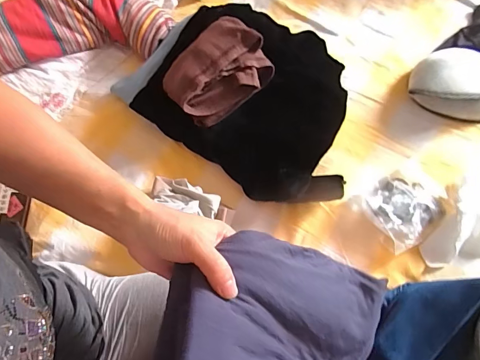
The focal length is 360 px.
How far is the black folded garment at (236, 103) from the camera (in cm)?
57.9
